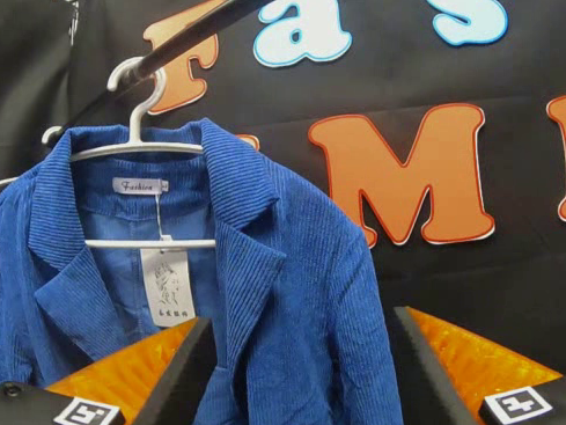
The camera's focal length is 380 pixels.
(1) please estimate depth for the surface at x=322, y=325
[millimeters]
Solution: 323 millimeters
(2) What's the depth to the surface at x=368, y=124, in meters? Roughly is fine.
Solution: 0.66 meters
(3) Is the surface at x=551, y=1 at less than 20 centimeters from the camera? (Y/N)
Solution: N
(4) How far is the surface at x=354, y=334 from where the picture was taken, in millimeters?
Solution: 304 millimeters
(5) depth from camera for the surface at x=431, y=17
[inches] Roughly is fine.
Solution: 24 inches
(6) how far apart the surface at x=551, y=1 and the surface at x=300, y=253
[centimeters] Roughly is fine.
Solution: 78 centimeters
